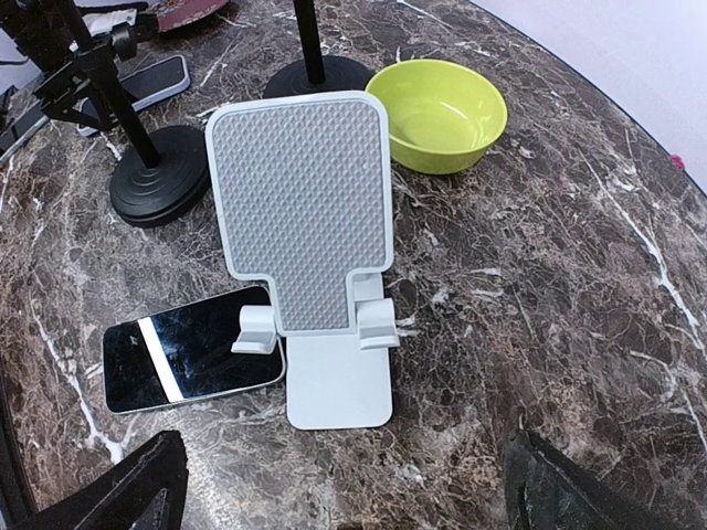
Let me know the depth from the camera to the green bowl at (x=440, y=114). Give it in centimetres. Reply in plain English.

Its depth is about 31.0 centimeters.

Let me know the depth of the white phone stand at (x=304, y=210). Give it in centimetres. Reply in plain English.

Its depth is about 13.7 centimeters.

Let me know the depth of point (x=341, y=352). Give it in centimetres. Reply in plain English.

Its depth is about 23.9 centimeters.

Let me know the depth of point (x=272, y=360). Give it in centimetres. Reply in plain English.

Its depth is about 24.0 centimeters.

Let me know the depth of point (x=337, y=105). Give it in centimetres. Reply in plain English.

Its depth is about 12.1 centimeters.

